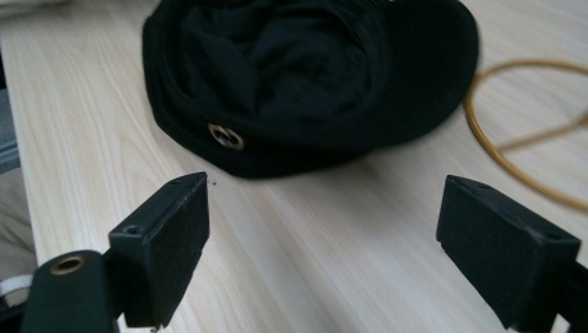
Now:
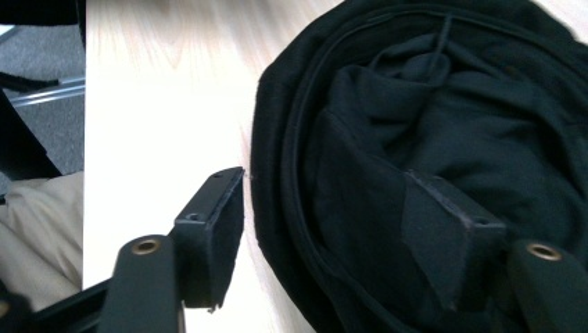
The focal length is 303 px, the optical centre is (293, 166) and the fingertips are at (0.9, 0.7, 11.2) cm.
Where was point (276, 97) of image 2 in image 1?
[154, 31]
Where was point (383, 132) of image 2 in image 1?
[241, 47]
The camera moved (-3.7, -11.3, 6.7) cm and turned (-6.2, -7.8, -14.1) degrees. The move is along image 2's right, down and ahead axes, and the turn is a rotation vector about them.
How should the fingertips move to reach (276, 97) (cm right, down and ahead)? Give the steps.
In image 1: (154, 31)
Lens distortion: small
Corrected for the turn = (154, 31) rotated by (6.2, 7.8, 14.1) degrees = (235, -29)
Parallax in y = -29 - 97 = -126 px
Pixels from centre = -29 - 166 = -195 px
Depth = (focal length * move down - pixels from centre * move ahead) / parallax = (303 * (-11.3) - (-195) * 6.7) / (-126) = (-3423.9 - (-1306.5)) / (-126) = -2117.4 / (-126) = 16.8 cm
Right of the camera = (x - centre x) * depth / focal length = (276 - 293) * 16.8 / 303 = -0.9 cm
Down from the camera = (y - centre y) * depth / focal length = (97 - 166) * 16.8 / 303 = -3.8 cm
From the fingertips = (right, down, depth) - fingertips = (-0.9, -3.8, 16.8) - (0.9, 0.7, 11.2) = (-1.8, -4.5, 5.6) cm
If I closed now, would that point be between the fingertips? no
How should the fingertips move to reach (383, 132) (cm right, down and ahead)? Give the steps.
In image 1: (241, 47)
Lens distortion: small
Corrected for the turn = (241, 47) rotated by (6.2, 7.8, 14.1) degrees = (317, 4)
Parallax in y = 4 - 132 = -128 px
Pixels from centre = 4 - 166 = -162 px
Depth = (focal length * move down - pixels from centre * move ahead) / parallax = (303 * (-11.3) - (-162) * 6.7) / (-128) = (-3423.9 - (-1085.4)) / (-128) = -2338.5 / (-128) = 18.3 cm
Right of the camera = (x - centre x) * depth / focal length = (383 - 293) * 18.3 / 303 = 5.4 cm
Down from the camera = (y - centre y) * depth / focal length = (132 - 166) * 18.3 / 303 = -2.1 cm
From the fingertips = (right, down, depth) - fingertips = (5.4, -2.1, 18.3) - (0.9, 0.7, 11.2) = (4.5, -2.8, 7.1) cm
If I closed now, would that point be between the fingertips? no
